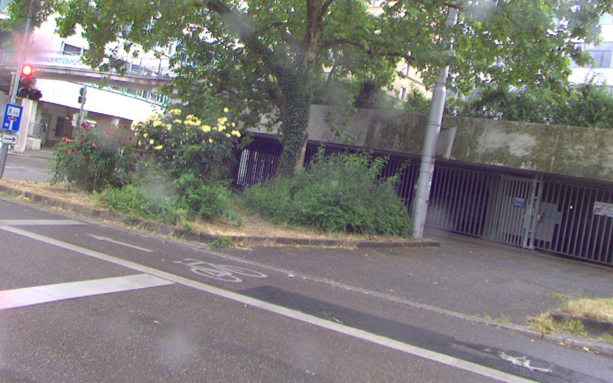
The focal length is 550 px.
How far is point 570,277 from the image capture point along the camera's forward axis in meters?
12.8

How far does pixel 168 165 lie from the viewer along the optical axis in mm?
11224

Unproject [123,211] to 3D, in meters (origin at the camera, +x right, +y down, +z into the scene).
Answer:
(-3.67, 0.39, 10.88)

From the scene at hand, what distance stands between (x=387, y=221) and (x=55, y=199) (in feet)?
25.9

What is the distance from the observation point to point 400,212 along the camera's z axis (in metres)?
14.5

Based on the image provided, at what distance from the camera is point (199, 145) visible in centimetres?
1133

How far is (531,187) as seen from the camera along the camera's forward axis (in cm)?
1904

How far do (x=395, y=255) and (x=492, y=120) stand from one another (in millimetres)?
8808

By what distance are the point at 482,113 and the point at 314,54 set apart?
7.51 meters

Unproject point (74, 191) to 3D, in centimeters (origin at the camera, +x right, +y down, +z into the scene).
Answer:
(-583, 1, 1358)

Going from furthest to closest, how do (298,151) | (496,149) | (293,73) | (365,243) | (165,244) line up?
(496,149) > (293,73) > (298,151) > (365,243) > (165,244)

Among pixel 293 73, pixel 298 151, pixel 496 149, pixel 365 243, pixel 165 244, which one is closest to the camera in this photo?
pixel 165 244

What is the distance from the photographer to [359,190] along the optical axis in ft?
44.0

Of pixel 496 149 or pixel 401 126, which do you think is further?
pixel 401 126

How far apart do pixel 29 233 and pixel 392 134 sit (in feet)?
50.1

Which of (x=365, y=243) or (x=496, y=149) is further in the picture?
(x=496, y=149)

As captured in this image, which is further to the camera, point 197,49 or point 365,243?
point 197,49

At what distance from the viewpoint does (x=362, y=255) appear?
444 inches

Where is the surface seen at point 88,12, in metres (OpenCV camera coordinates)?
(-7.71, -6.09, 18.86)

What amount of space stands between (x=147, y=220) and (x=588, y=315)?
7495mm

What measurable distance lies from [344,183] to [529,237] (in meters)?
8.03

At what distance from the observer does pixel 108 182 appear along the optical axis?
13585 millimetres

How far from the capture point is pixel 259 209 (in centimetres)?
1383
